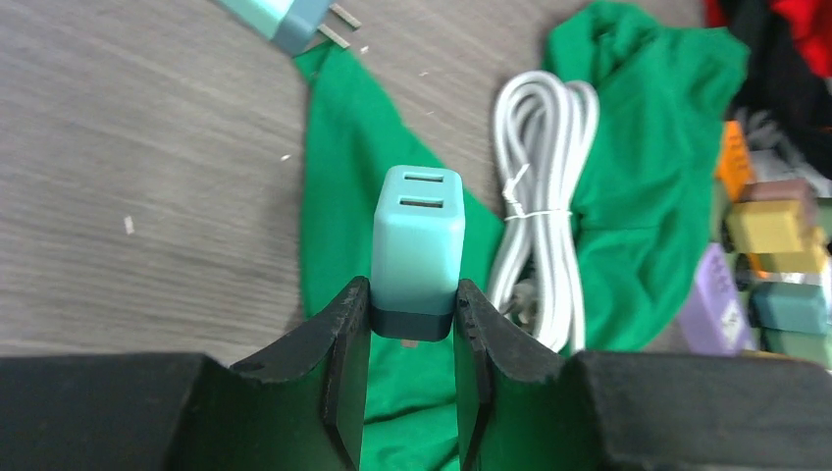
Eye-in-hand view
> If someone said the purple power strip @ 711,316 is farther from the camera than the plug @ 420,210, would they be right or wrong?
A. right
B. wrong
A
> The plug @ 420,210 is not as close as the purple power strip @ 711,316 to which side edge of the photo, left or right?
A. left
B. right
B
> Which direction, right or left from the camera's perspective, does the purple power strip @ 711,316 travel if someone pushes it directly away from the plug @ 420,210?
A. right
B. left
A
